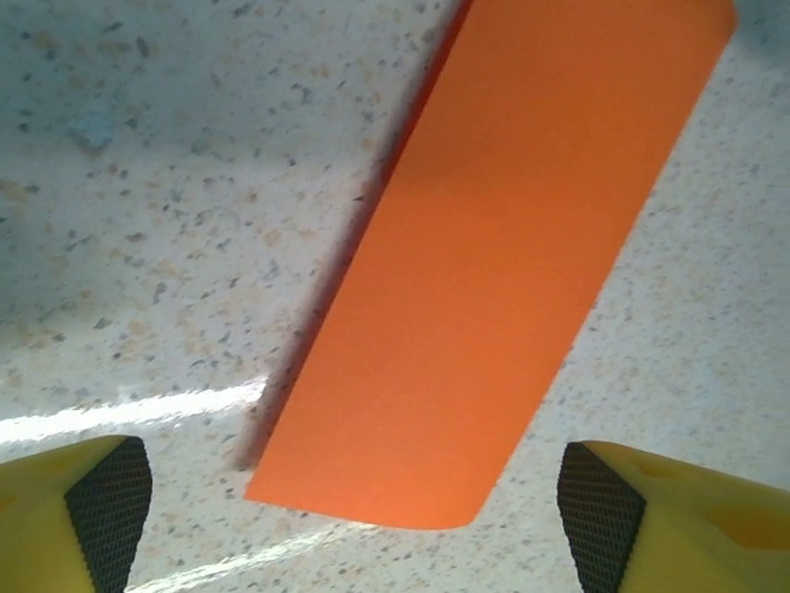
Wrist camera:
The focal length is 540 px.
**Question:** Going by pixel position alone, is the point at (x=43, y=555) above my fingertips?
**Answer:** No.

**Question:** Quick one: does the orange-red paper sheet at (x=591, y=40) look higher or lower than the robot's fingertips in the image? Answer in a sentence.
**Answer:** The orange-red paper sheet at (x=591, y=40) is higher in the image.

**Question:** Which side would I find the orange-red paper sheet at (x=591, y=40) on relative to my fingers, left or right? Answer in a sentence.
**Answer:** To line up with the orange-red paper sheet at (x=591, y=40), the gripper must shift right.

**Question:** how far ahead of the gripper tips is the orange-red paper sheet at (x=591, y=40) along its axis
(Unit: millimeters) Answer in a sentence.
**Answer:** The approach depth from the fingertips to the orange-red paper sheet at (x=591, y=40) is about 104 millimeters.

